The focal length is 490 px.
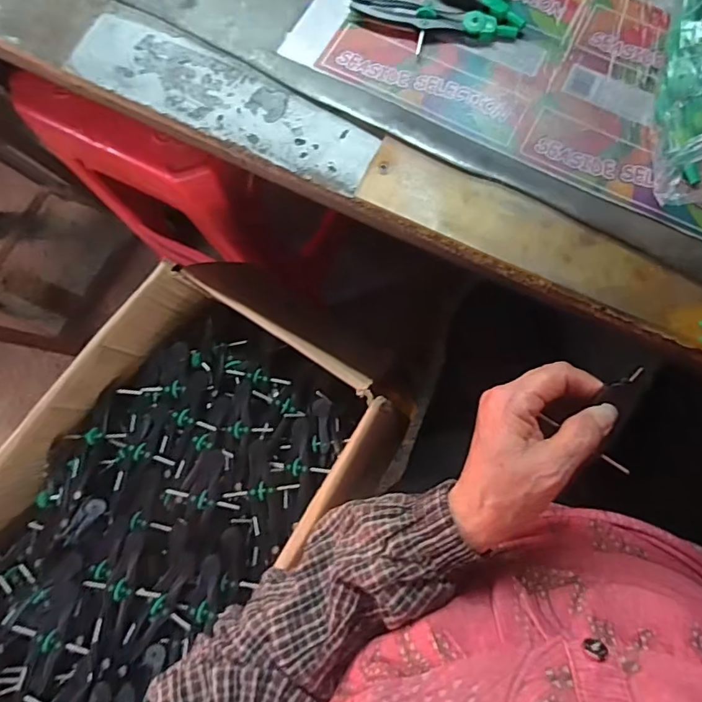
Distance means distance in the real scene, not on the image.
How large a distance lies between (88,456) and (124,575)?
0.399ft

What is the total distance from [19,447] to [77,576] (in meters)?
0.135

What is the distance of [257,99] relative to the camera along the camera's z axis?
38.5cm

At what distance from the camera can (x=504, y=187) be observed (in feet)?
1.115

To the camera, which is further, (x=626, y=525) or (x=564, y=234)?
(x=626, y=525)

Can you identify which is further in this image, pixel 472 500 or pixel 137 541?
pixel 137 541

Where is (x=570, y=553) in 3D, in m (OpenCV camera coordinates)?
(0.166, 0.147, 0.363)

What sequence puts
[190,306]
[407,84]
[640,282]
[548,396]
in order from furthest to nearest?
1. [190,306]
2. [407,84]
3. [640,282]
4. [548,396]

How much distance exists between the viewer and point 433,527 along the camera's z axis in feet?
0.969

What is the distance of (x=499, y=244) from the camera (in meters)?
0.336

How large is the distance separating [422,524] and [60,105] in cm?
58.0

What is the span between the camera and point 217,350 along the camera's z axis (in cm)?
58.0

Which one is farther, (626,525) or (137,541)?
(137,541)

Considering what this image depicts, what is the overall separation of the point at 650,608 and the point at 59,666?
0.519 metres

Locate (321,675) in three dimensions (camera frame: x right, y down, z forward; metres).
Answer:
(-0.012, 0.183, 0.313)

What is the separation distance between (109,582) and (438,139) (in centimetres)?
50.6

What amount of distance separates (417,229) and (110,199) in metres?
0.625

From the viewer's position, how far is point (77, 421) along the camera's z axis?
576 millimetres

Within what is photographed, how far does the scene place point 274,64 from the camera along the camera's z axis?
0.386 metres

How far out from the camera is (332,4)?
387 mm

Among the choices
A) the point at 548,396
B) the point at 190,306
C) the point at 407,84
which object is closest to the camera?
the point at 548,396

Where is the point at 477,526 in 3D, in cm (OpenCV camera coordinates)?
(7.4, 9.6, 28.2)

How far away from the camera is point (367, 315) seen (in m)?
0.801
